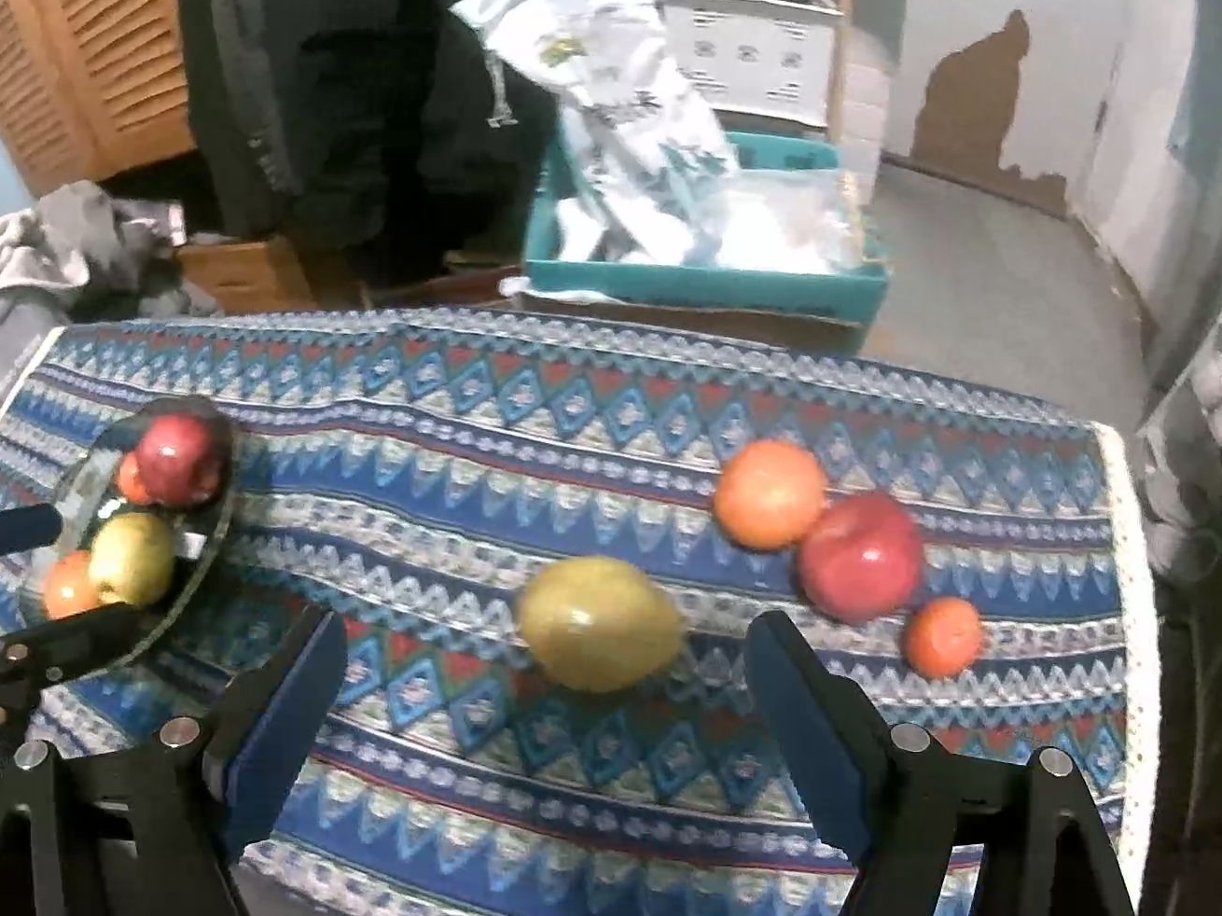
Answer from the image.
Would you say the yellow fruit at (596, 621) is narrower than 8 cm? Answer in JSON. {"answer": true}
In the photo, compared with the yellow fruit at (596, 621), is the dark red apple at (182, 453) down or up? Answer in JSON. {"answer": "up"}
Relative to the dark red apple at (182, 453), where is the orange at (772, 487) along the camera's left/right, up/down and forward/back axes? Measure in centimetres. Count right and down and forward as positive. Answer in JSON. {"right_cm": 37.3, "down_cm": 2.0, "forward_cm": -5.3}
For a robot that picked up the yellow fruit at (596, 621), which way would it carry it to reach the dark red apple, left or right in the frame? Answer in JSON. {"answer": "left"}
